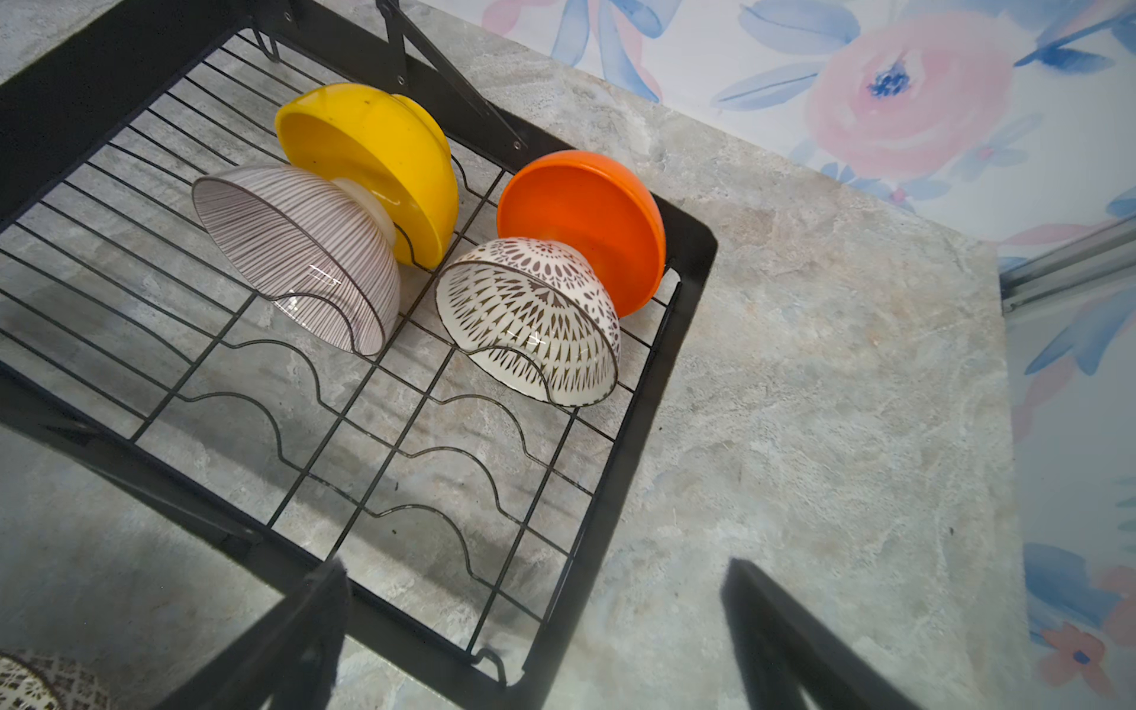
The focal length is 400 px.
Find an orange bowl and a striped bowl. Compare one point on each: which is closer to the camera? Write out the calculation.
Orange bowl: pixel (574, 198), depth ~ 23.7 cm
Striped bowl: pixel (293, 215), depth ~ 17.4 cm
Compare the depths: 17.4 < 23.7
Closer to the camera: striped bowl
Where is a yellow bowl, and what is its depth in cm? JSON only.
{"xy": [357, 134], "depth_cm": 19.6}
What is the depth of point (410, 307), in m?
0.287
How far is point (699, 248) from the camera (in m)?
0.278
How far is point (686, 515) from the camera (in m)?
0.279
